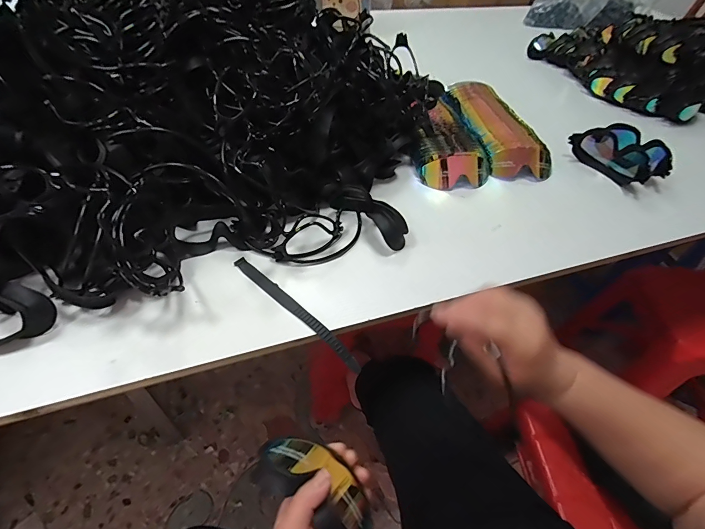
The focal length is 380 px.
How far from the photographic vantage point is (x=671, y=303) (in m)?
0.980

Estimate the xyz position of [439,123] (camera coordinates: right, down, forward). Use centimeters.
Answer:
(15.6, -25.3, 69.1)

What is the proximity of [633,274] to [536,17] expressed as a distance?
920 millimetres

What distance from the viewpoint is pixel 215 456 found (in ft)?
3.430

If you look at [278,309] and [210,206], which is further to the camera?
[210,206]

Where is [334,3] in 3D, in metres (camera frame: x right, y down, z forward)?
(-0.050, -0.727, 1.068)

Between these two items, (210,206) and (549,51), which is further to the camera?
(549,51)

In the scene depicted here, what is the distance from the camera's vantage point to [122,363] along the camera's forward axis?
0.406 metres

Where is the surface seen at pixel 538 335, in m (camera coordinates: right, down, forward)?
(0.178, 0.068, 0.369)

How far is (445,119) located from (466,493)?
0.601 meters

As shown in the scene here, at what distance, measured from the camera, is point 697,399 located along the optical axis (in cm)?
115.5

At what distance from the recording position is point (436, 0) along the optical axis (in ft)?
7.875

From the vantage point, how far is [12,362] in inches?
15.49

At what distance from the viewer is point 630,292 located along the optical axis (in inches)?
40.58

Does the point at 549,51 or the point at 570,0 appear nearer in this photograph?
the point at 549,51

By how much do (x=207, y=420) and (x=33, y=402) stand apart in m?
0.802

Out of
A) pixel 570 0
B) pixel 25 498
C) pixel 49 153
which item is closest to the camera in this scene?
pixel 49 153

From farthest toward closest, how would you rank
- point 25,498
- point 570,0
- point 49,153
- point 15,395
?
point 570,0
point 25,498
point 49,153
point 15,395

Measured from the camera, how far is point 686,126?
877mm

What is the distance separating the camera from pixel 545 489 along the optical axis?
667mm

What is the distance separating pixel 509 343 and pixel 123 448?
3.665 feet

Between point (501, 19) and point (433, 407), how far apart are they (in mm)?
1314

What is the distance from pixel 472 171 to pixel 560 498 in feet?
1.887
